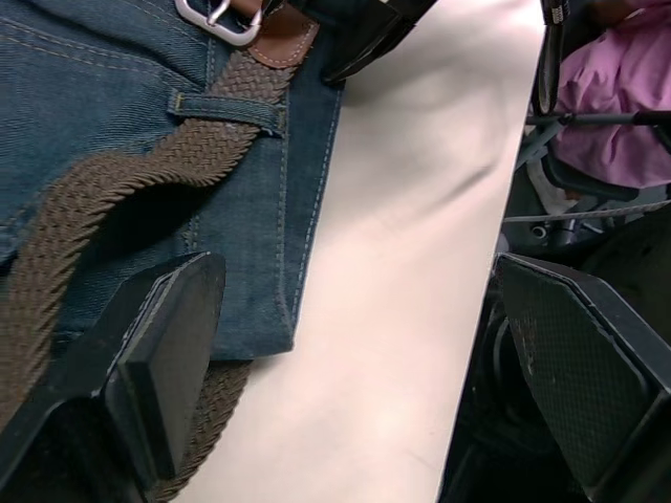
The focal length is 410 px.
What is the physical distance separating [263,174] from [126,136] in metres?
0.056

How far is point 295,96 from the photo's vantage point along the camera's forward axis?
0.660 feet

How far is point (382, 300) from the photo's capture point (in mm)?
214

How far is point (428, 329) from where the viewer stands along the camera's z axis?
0.223 m

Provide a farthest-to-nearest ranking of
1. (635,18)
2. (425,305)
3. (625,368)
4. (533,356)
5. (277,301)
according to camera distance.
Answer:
(635,18) > (425,305) > (277,301) > (533,356) > (625,368)

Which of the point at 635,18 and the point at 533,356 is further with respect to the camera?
the point at 635,18

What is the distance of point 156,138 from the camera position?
16.9 cm

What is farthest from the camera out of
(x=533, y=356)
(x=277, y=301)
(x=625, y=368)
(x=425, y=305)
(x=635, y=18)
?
(x=635, y=18)

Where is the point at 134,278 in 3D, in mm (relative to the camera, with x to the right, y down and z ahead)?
(-36, 5, 75)

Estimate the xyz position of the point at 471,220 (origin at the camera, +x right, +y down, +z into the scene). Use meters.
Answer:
(0.083, -0.019, 0.252)

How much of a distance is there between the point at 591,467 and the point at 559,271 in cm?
3.4

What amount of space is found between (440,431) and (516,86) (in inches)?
9.34

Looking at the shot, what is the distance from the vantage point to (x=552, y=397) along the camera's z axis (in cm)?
7.7

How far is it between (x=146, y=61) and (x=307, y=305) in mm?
127

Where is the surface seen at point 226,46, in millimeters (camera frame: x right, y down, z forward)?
(-50, -94, 189)

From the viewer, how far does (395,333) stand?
0.701 feet

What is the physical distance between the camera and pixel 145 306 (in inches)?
2.63

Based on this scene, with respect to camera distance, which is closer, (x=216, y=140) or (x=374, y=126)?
(x=216, y=140)

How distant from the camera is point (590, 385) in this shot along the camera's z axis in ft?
0.220

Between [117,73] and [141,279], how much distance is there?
134 mm

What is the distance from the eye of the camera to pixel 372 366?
0.669 ft

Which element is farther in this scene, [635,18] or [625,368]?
[635,18]
